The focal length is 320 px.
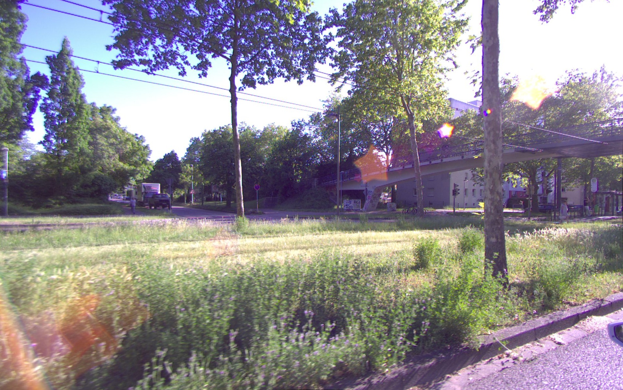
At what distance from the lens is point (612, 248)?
834 cm

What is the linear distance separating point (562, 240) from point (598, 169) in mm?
58375

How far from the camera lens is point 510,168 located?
43.2 m

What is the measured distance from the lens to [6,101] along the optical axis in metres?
24.4

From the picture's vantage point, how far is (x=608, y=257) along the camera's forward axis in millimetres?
7699

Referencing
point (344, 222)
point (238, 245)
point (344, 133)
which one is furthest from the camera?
point (344, 133)

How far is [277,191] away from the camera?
48684mm

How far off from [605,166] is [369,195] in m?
41.3

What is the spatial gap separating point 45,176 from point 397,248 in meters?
34.6

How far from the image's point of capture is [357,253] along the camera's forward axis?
701cm

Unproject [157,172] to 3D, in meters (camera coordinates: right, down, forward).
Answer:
(-33.21, -4.99, 67.75)

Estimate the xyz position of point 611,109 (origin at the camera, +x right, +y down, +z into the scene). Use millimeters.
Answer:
(27990, -7953, 30033)

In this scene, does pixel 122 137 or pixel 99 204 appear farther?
pixel 122 137

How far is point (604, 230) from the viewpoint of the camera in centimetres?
996

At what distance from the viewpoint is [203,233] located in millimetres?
11180

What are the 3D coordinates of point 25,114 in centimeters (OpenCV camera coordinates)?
(-2398, -660, 2658)

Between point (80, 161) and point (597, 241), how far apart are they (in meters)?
35.3

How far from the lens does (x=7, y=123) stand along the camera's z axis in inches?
1099

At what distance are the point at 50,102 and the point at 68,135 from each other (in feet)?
9.80

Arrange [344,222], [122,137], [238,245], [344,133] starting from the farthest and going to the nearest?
[344,133] > [122,137] > [344,222] > [238,245]

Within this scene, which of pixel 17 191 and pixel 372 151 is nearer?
pixel 17 191

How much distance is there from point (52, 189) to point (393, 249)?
32864 millimetres

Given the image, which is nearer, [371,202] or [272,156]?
[371,202]
